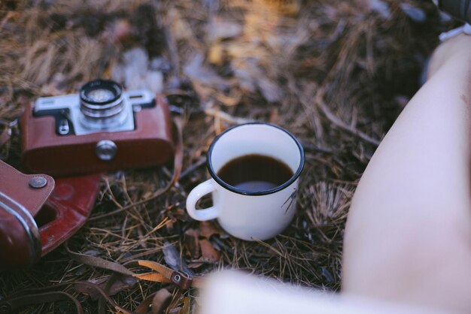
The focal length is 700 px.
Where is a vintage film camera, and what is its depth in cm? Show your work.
Location: (95, 131)
Opposite edges: (22, 138), (169, 123)
Size in pixels = sqrt((169 - 22)^2 + (138 - 123)^2) = 148 px
Actual size: about 14.3 cm
Depth = focal length * actual size / size in pixels = 700 * 14.3 / 148 = 67.6 cm
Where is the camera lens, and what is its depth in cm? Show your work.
Location: (101, 104)
Opposite edges: (96, 80), (107, 128)
Size in pixels = sqrt((107 - 96)^2 + (128 - 80)^2) = 49 px
Actual size: about 4.7 cm
Depth = focal length * actual size / size in pixels = 700 * 4.7 / 49 = 67.1 cm
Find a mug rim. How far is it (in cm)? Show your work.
Location: (260, 191)
Opposite edges: (206, 164), (304, 161)
Size in pixels = sqrt((304 - 206)^2 + (164 - 161)^2) = 98 px
Actual size: about 8.3 cm
Depth = focal length * actual size / size in pixels = 700 * 8.3 / 98 = 59.3 cm
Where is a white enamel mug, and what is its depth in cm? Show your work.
Location: (244, 202)
Opposite edges: (232, 233), (271, 124)
Size in pixels = sqrt((271 - 232)^2 + (233 - 124)^2) = 116 px
Actual size: about 10.4 cm
Depth = focal length * actual size / size in pixels = 700 * 10.4 / 116 = 62.8 cm
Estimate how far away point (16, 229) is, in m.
0.548
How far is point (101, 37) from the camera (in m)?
0.835
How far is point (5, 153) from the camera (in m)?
0.693
